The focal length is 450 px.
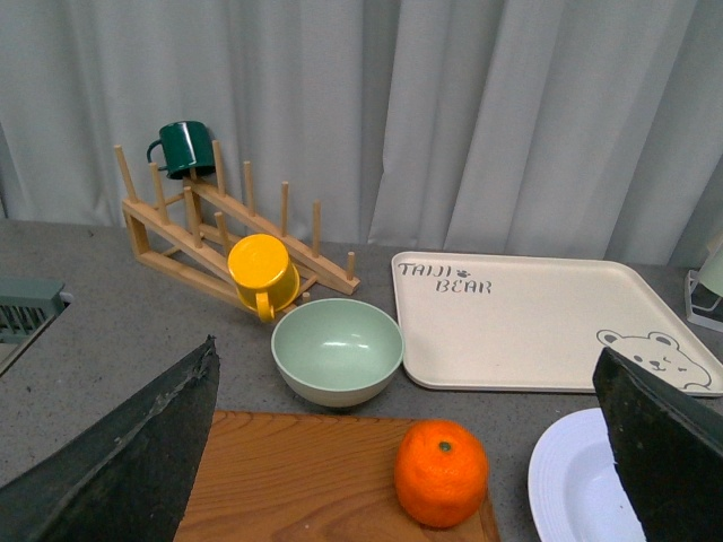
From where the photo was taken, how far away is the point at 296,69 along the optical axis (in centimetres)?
61.8

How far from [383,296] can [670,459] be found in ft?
1.827

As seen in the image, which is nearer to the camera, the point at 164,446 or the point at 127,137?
the point at 164,446

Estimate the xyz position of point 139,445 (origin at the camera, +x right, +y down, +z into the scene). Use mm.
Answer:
(-34, 26, 70)

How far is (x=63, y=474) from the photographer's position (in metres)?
0.062

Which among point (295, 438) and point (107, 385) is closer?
point (295, 438)

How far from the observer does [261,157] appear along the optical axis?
68.7 cm

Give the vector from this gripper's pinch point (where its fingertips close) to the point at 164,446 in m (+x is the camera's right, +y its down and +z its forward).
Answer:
(-0.044, 0.010, -0.025)

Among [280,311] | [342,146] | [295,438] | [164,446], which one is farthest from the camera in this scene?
[342,146]

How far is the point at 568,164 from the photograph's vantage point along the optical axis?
0.662 m

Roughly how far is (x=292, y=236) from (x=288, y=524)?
0.416 meters

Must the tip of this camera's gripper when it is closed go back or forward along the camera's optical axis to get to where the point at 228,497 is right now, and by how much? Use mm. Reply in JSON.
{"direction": "forward", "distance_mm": 265}

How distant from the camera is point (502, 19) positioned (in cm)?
54.9

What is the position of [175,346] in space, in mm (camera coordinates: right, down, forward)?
(-217, 80, 527)

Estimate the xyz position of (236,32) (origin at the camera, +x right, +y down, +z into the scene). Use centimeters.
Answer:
(-16.9, -33.5, 60.8)

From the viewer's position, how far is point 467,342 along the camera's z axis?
55.8 cm

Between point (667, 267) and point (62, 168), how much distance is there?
3.294ft

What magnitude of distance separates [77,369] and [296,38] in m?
0.487

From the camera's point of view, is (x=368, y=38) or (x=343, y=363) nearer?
(x=343, y=363)

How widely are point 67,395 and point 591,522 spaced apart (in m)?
0.508

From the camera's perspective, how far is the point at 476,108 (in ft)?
2.091

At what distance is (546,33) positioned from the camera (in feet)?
1.845

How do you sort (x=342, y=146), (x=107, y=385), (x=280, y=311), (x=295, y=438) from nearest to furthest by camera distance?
(x=295, y=438), (x=107, y=385), (x=280, y=311), (x=342, y=146)

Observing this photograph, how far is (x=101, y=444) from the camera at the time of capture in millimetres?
68

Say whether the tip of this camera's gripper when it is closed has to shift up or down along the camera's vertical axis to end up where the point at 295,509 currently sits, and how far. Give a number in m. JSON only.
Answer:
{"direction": "down", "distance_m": 0.169}

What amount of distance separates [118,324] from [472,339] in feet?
1.448

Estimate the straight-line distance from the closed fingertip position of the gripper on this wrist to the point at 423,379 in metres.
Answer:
0.400
